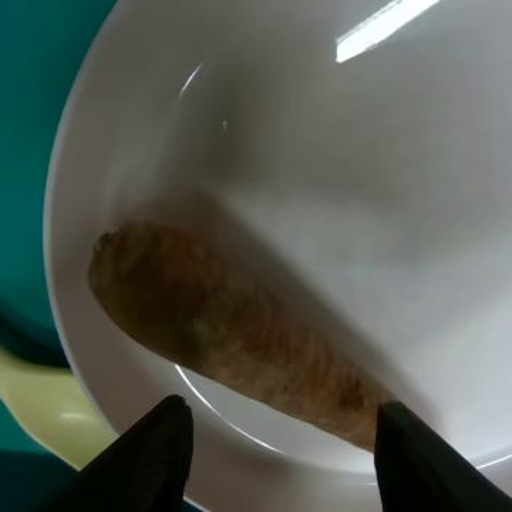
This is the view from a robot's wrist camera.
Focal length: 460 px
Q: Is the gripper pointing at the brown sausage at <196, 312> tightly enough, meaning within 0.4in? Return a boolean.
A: False
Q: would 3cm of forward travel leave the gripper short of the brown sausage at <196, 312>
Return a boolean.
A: False
